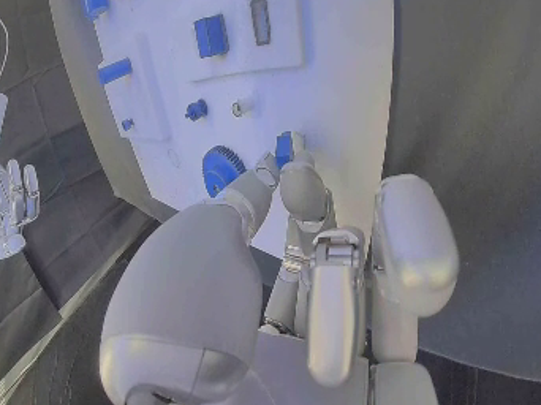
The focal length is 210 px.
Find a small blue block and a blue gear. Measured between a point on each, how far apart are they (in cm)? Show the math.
Small blue block: pixel (211, 32), depth ≈ 12.3 cm
Blue gear: pixel (220, 166), depth ≈ 20.2 cm
Gap in the image plane ≈ 6.2 cm
Depth gap = 20.2 − 12.3 = 7.9 cm
Total distance = √(gap in the image plane² + depth gap²) = √(6.2² + 7.9²) = 10.0 cm
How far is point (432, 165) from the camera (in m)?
0.10
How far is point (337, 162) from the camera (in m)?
0.14
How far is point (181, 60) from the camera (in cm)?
17.2
